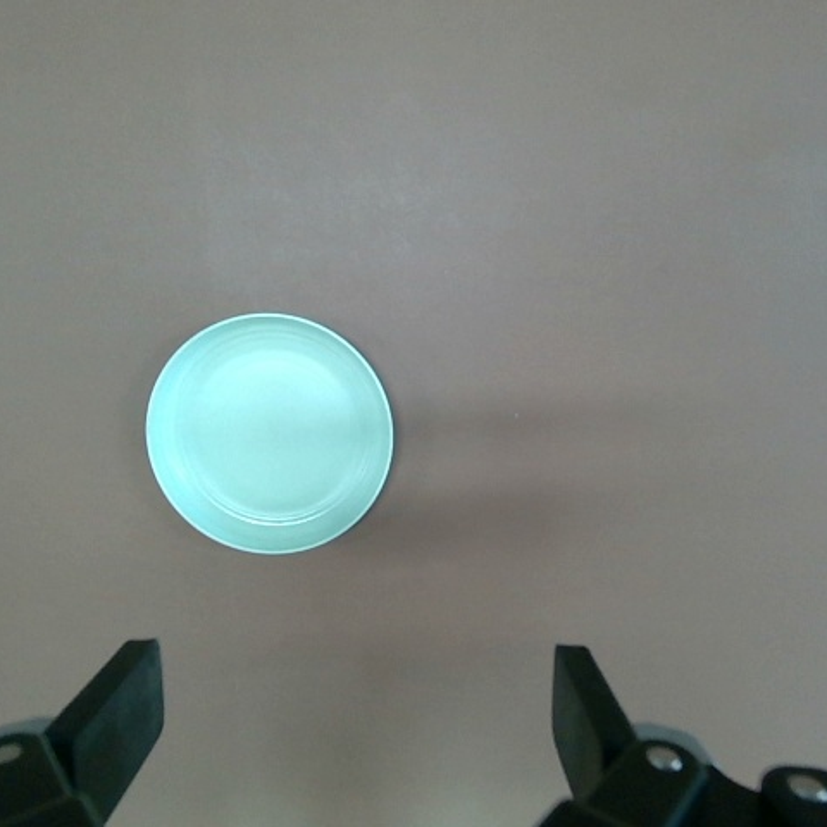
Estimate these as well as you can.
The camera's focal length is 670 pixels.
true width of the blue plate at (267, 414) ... 19.7 cm.
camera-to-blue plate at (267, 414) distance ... 55.4 cm.
